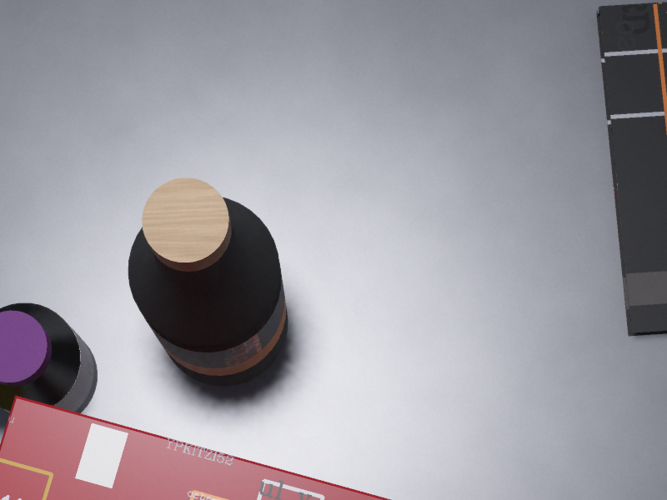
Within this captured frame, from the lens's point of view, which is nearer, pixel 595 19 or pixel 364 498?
pixel 364 498

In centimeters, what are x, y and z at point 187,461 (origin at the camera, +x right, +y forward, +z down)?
(-4.5, 56.4, 6.5)

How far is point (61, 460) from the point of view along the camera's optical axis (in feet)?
1.85

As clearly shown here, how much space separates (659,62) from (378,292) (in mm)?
173

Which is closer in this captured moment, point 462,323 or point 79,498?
point 79,498

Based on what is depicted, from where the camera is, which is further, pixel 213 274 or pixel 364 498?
pixel 213 274

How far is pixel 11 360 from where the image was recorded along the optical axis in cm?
75.5

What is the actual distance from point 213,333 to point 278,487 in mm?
157

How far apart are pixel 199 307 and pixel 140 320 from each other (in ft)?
0.56

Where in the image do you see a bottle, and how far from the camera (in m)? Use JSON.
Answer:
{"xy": [208, 283], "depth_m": 0.673}

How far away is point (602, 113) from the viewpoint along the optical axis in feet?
2.88

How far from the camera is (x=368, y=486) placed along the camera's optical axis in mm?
845

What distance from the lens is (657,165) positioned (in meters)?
0.86

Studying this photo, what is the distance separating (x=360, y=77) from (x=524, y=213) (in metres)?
0.10

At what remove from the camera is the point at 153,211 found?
24.93 inches

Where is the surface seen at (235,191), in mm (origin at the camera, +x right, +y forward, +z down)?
(-47, 872, -28)

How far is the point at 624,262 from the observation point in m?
0.85

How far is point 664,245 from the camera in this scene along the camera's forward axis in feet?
2.81
